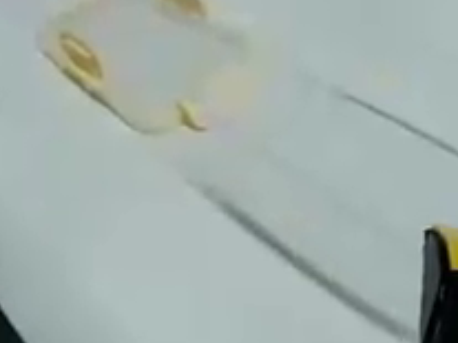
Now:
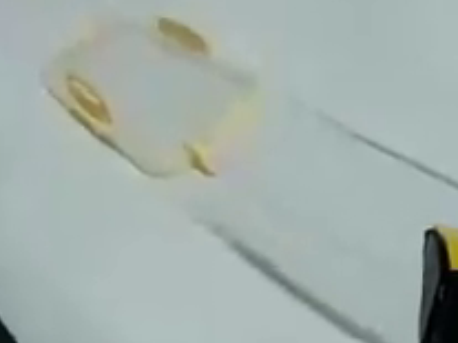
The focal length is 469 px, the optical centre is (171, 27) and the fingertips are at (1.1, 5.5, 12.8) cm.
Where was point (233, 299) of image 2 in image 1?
[221, 261]
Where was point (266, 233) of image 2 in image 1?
[258, 193]
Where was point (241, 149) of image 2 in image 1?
[235, 107]
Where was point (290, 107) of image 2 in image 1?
[288, 71]
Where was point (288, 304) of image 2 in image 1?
[282, 270]
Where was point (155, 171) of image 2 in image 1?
[145, 128]
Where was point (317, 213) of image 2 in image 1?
[310, 174]
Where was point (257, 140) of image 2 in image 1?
[252, 99]
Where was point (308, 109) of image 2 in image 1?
[305, 73]
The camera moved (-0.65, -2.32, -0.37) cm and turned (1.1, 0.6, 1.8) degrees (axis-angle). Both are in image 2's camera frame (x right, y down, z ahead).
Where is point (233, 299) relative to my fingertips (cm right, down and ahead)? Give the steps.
Same point in image 1: (221, 261)
Lens distortion: too large to triangulate
Estimated depth ≈ 21.0 cm
Right of the camera ≈ 3.2 cm
Down from the camera ≈ 14.0 cm
From the fingertips = (right, down, depth) − fingertips = (3.2, 14.0, 21.0) − (1.1, 5.5, 12.8) = (2.1, 8.5, 8.2) cm
Between the fingers? no
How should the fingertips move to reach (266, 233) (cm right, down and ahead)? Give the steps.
Same point in image 1: (258, 193)
Lens distortion: too large to triangulate
Estimated depth ≈ 24.1 cm
Right of the camera ≈ 5.3 cm
Down from the camera ≈ 11.5 cm
From the fingertips = (right, down, depth) − fingertips = (5.3, 11.5, 24.1) − (1.1, 5.5, 12.8) = (4.2, 6.0, 11.3) cm
Between the fingers? no
